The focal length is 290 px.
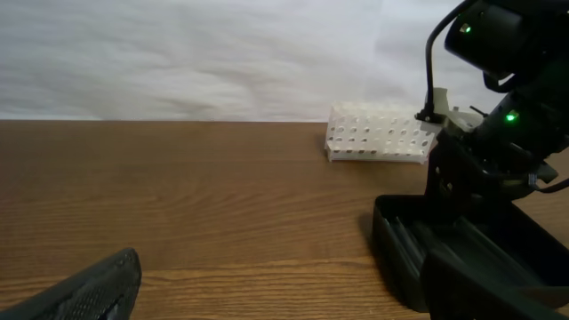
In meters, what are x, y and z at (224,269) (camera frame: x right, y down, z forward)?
(-0.057, 0.113, 0.298)

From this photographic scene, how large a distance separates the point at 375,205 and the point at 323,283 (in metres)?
0.11

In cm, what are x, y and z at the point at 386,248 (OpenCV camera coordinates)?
(11.6, 9.5, 31.0)

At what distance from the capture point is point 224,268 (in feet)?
0.98

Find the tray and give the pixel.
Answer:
(399, 240)

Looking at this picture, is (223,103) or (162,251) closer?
(162,251)

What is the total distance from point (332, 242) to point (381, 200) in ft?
0.27

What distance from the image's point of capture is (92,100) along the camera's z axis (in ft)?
1.90

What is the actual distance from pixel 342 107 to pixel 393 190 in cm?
15.8

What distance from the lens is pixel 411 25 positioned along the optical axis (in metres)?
0.57

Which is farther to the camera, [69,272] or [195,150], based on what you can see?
[195,150]

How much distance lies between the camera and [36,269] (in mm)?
285

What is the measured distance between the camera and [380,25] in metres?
0.56

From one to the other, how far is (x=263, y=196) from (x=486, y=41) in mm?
301

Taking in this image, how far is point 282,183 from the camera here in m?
0.44

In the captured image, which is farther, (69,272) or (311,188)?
(311,188)

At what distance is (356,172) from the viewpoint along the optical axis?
48.2 cm

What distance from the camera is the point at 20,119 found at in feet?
1.88

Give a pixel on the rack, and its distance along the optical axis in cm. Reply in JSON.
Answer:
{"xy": [378, 133], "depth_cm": 48.6}
